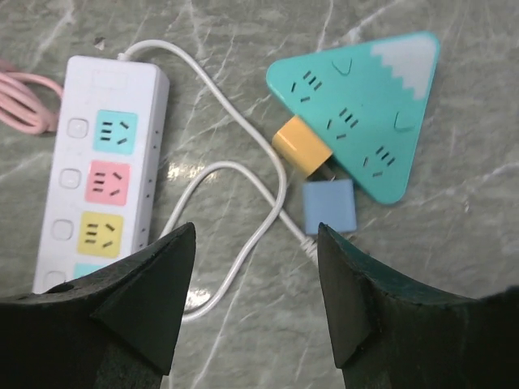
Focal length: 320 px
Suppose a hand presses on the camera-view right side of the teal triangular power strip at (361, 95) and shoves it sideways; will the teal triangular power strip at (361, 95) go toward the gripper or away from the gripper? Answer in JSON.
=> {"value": "toward the gripper"}
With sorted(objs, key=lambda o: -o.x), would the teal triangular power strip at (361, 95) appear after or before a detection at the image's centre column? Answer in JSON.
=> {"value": "before"}
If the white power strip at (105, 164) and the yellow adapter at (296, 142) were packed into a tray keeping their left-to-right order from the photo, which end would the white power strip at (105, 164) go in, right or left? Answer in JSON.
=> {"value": "left"}
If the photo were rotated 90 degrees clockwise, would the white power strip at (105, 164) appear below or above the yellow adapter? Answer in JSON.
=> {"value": "above"}
